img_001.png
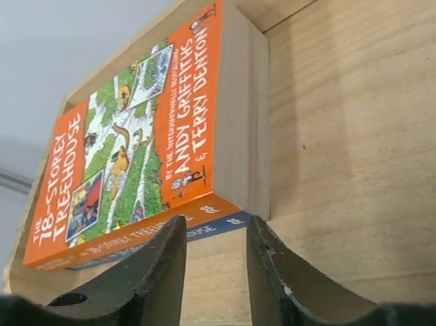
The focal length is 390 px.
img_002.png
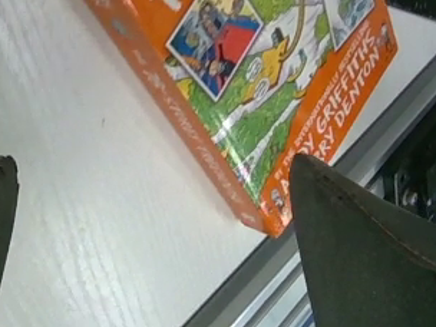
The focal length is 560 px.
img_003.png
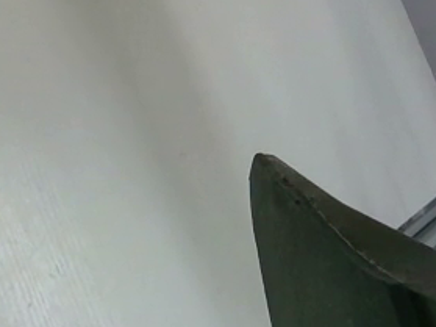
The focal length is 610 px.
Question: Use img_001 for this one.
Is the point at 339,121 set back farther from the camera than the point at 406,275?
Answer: yep

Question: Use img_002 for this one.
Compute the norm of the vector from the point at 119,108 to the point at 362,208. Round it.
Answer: 5 inches

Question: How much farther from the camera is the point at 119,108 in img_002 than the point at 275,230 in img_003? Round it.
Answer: 3 inches

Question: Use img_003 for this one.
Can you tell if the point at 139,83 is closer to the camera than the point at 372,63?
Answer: yep

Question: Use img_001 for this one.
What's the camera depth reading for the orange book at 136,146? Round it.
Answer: 9 inches

